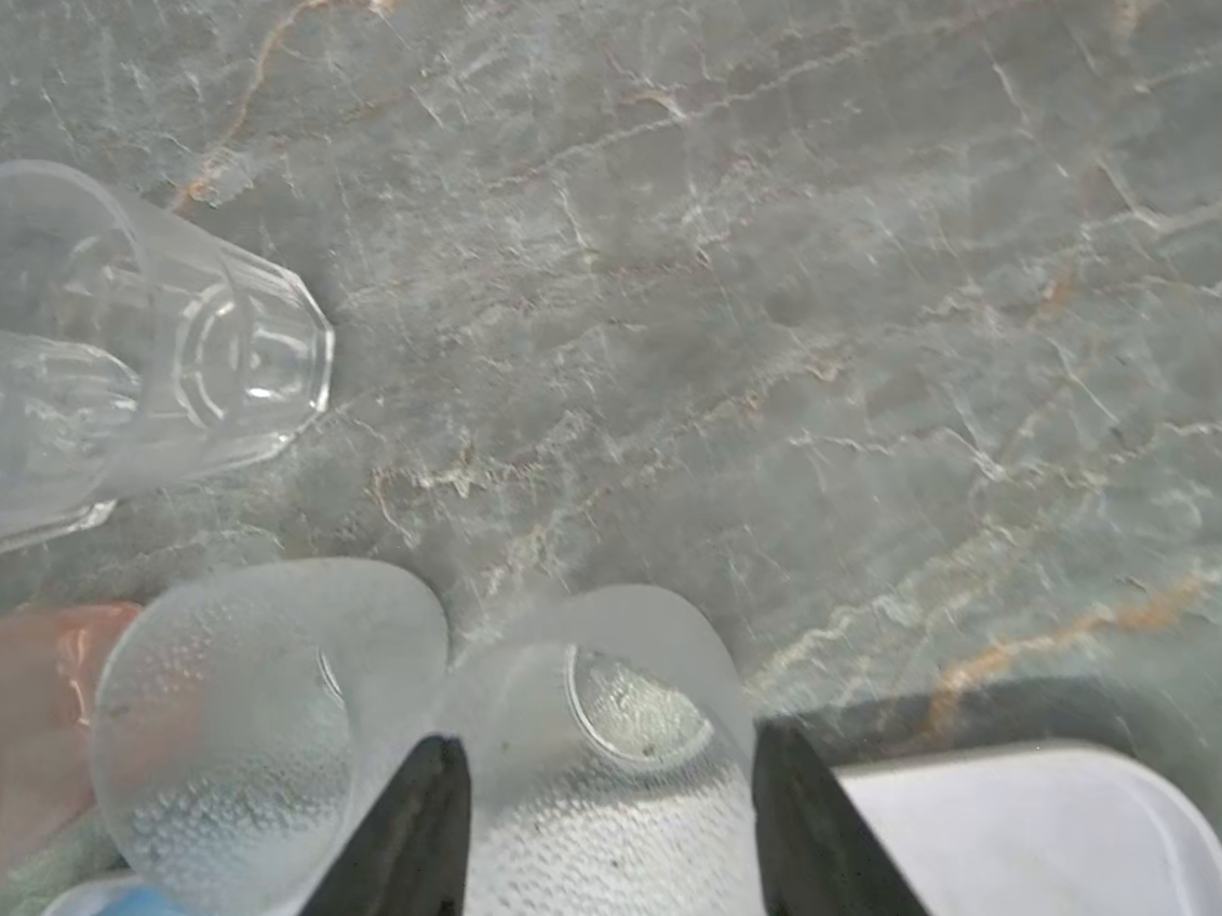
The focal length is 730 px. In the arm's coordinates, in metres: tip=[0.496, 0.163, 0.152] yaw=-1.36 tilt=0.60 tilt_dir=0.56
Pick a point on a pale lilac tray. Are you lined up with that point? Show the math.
Pale lilac tray: pixel (1042, 856)
Where the gripper would land, going straight down: (698, 565)
Error right in the image: about 0.094 m
Error up in the image: about -0.071 m
Image right, in the arm's axes = (cos(yaw), sin(yaw)) = (cos(-1.36), sin(-1.36)) = (0.209, -0.978)
Image up, in the arm's axes = (-sin(yaw), cos(yaw)) = (0.978, 0.209)
Move = error right * image right + error up * image up = 0.094 * (0.209, -0.978) + (-0.071) * (0.978, 0.209) = (-0.050, -0.107) m
Goal = tip + move = (0.496, 0.163) + (-0.050, -0.107) = (0.446, 0.056) m
Length of the move = sqrt((-0.050)^2 + (-0.107)^2) = 0.118 m
Lined up (within 0.02 m)? 0.118 >= 0.02, so no
